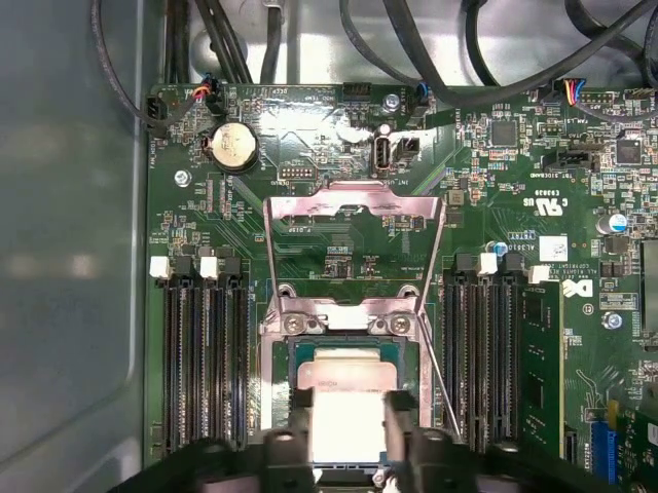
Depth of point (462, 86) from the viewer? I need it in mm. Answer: 189 mm
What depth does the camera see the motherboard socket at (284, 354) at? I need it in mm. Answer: 182 mm
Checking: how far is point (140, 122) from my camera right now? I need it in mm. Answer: 181 mm
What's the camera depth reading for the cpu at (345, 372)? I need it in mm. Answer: 173 mm
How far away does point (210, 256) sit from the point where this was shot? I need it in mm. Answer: 184 mm
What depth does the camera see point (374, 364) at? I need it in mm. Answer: 175 mm
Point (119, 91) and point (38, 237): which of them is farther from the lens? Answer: point (119, 91)
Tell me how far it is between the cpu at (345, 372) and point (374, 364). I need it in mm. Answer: 13 mm
